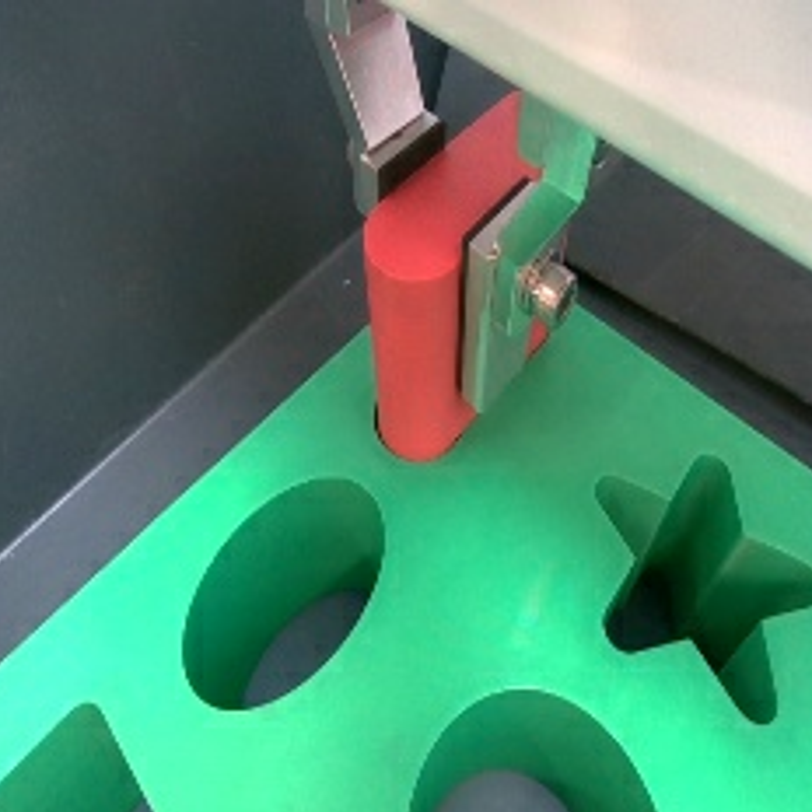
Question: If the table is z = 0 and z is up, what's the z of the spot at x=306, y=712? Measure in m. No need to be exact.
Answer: 0.05 m

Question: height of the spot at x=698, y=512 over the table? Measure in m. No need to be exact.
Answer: 0.04 m

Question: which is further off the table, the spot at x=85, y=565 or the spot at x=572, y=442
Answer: the spot at x=572, y=442

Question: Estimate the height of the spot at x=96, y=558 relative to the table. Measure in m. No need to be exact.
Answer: 0.00 m

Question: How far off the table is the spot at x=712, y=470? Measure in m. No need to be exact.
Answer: 0.05 m

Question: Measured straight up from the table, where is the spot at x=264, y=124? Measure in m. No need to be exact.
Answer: 0.06 m

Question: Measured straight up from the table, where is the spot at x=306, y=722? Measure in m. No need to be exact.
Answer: 0.05 m

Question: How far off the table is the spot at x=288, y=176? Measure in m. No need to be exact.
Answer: 0.04 m

